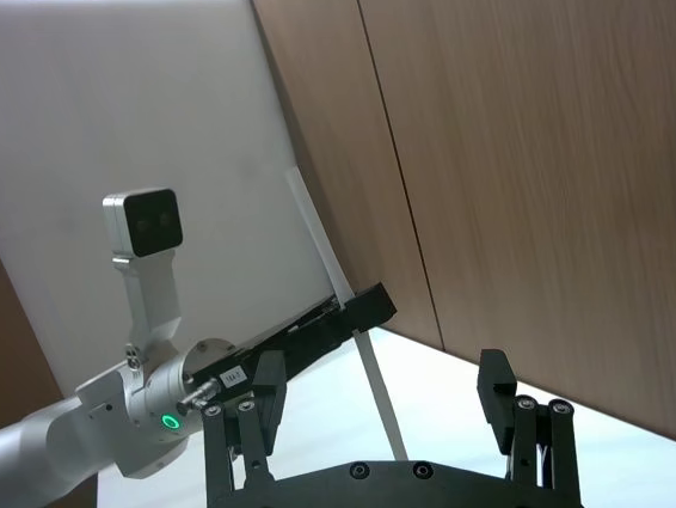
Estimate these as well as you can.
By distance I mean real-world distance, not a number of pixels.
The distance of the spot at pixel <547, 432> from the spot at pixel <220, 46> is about 0.92 meters.
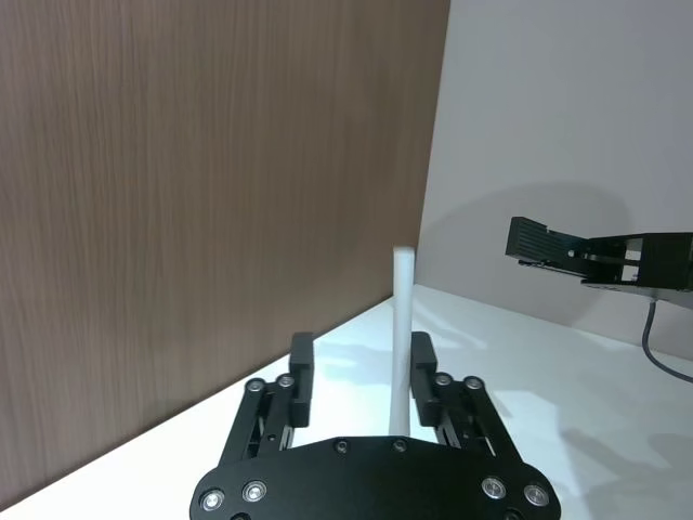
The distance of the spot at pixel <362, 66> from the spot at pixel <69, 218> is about 0.39 meters.
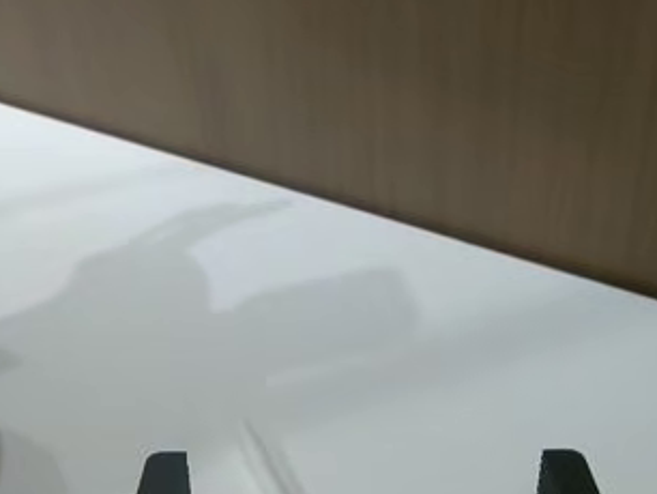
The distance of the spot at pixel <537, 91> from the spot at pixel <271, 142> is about 0.16 meters.
